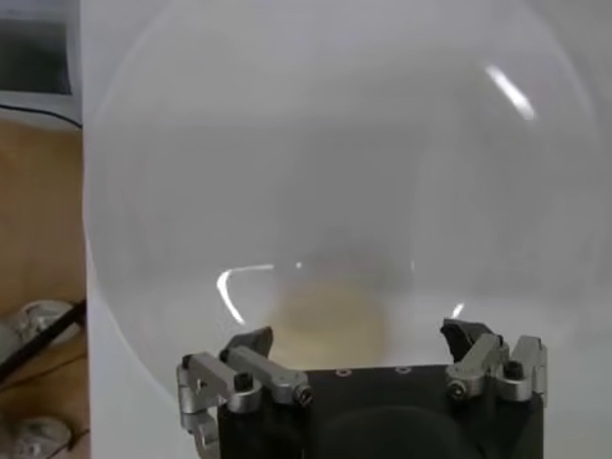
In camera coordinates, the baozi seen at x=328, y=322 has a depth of 27.6 cm.
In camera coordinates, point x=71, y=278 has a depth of 111.4 cm.
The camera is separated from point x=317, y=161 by 26.9 cm.
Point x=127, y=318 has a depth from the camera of 28.5 cm.
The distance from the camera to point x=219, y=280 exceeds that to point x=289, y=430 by 14.8 cm.
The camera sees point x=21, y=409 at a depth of 115.8 cm.
